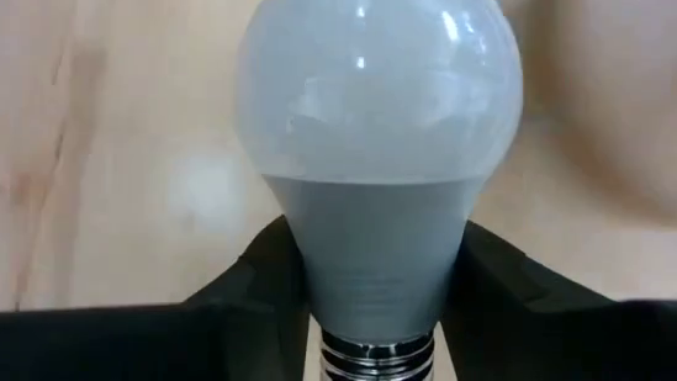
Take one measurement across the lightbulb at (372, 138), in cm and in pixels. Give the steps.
Actual size ≈ 5.1 cm
Opposite edges: (238, 83), (482, 184)
Apparent size = √((482 − 238)² + (184 − 83)²) = 264 px
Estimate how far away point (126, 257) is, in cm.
14.9
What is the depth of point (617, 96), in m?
0.15
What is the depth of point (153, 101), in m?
0.16
